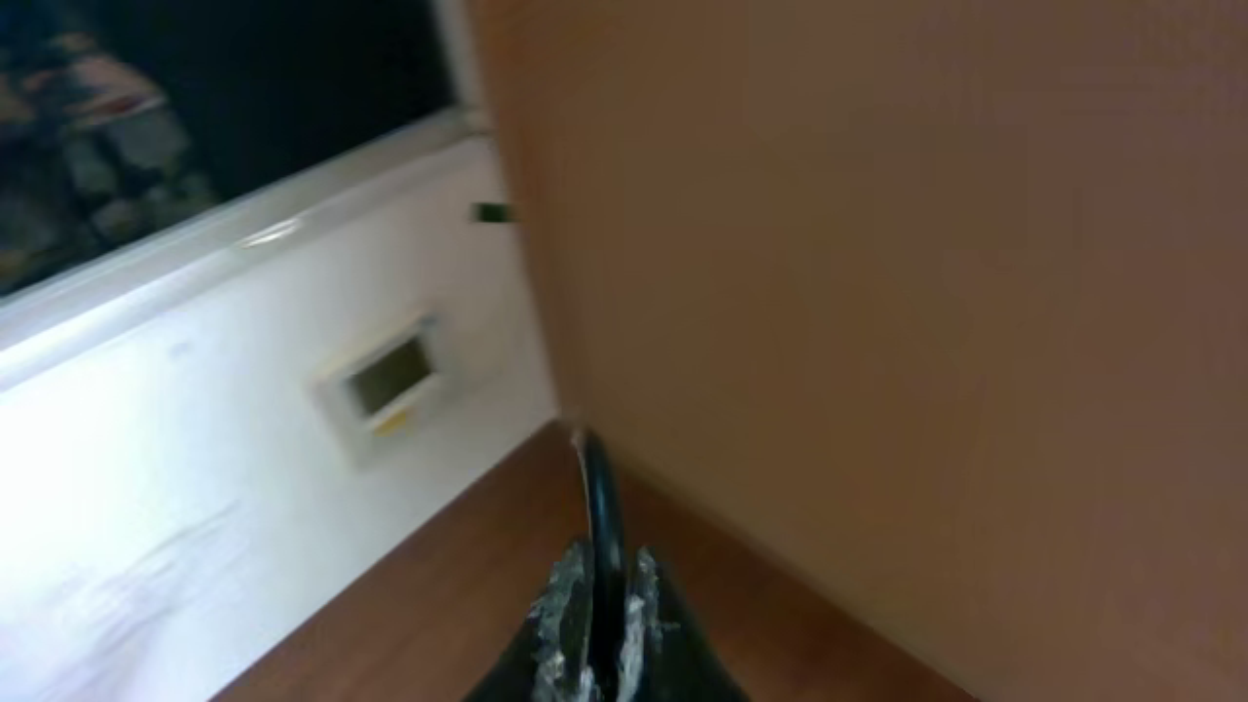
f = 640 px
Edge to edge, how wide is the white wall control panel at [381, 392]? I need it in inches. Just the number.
4.7
